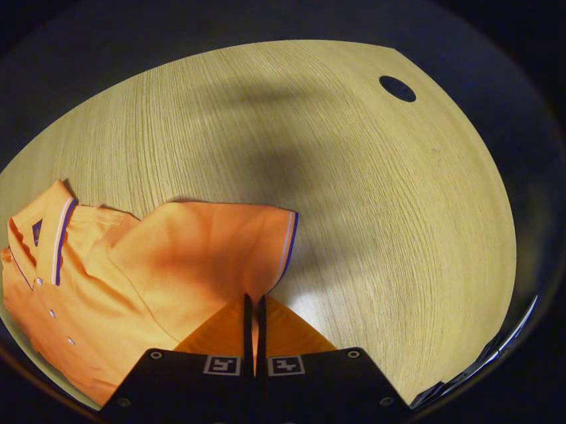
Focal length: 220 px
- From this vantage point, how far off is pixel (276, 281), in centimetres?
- 15.0 centimetres or so.
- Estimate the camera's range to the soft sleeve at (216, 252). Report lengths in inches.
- Looks like 5.9 inches.
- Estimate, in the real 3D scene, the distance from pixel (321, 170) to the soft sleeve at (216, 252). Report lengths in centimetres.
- Straight line: 11.1 centimetres.
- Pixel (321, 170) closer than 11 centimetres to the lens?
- no
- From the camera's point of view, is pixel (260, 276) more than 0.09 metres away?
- yes
